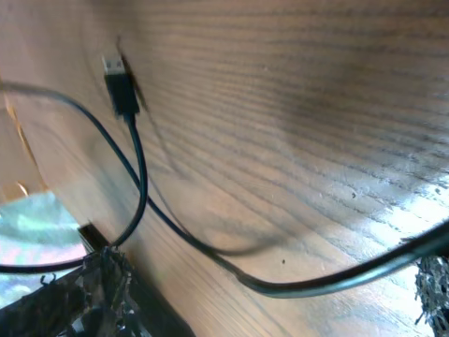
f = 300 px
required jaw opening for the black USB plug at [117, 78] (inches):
0.6
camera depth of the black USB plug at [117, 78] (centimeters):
19.3
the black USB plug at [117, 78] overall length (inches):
1.7
